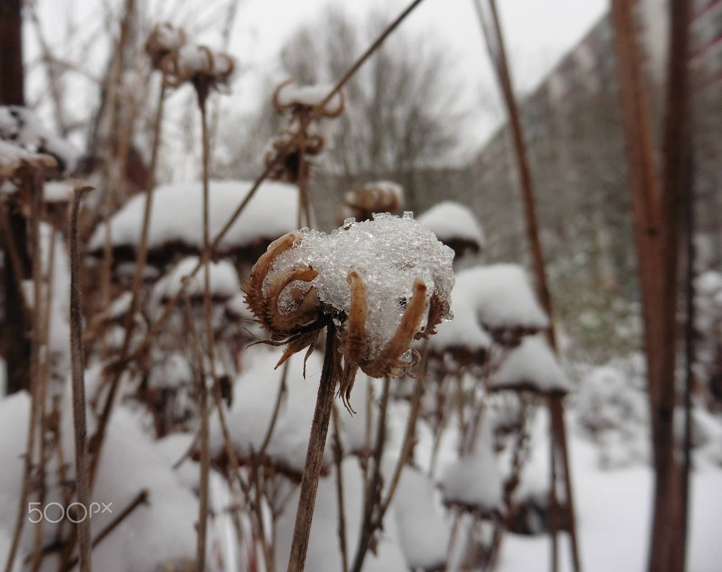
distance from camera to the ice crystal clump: 3.2 inches.
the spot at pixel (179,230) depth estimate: 7.7 inches.
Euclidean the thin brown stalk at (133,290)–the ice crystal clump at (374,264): 4.5 inches.
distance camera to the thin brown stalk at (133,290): 6.5 inches.
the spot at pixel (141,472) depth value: 7.0 inches.
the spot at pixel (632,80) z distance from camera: 7.0 inches.
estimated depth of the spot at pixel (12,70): 8.1 inches.
